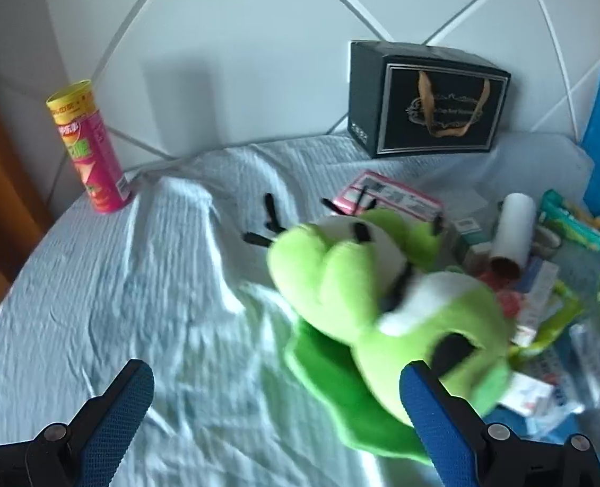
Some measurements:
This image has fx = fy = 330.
Find the distance between point (202, 158) and the camera. Tell me briefly. Answer: Estimated at 52.4cm.
Find the distance between point (319, 47) and the camera. Tell me briefly. Answer: Estimated at 47.1cm.
Find the distance between point (142, 246) and the camera. Tell me briefly. Answer: Estimated at 38.4cm.
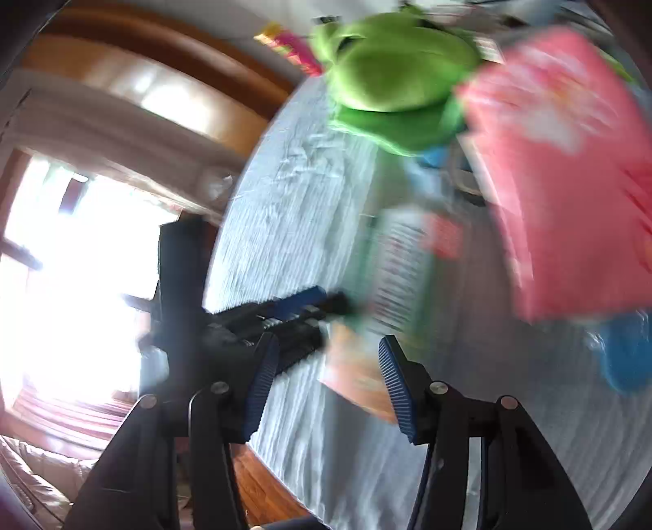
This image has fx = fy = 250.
Find the distance between point (372, 178) and the camera. Tell me briefly. Answer: Estimated at 23.2cm.
Find the distance between point (199, 107) and the camera. Tell me briefly. Answer: Estimated at 65.1cm.
Find the distance between point (241, 397) and the camera. Tell me briefly. Answer: Estimated at 7.4cm.
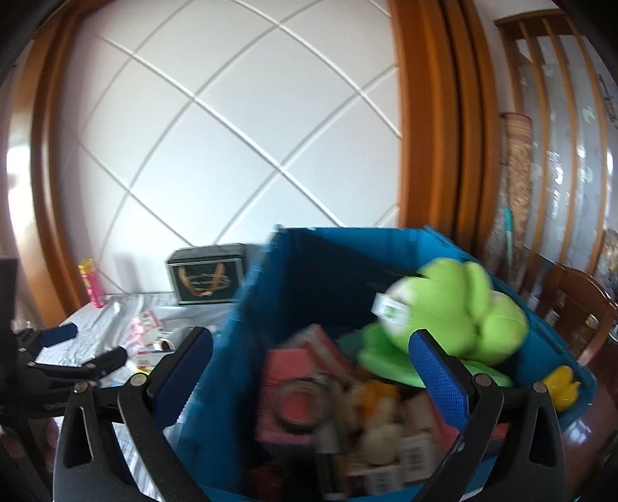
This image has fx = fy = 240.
Find the distance between point (421, 103) and the camera. Tell me briefly. Answer: Estimated at 61.7cm.
Find the distance between point (116, 354) and the camera. Tell me briefly. Answer: Estimated at 14.4cm.
Find the distance between point (281, 140) and the camera. Tell me briefly. Answer: Estimated at 72.2cm.
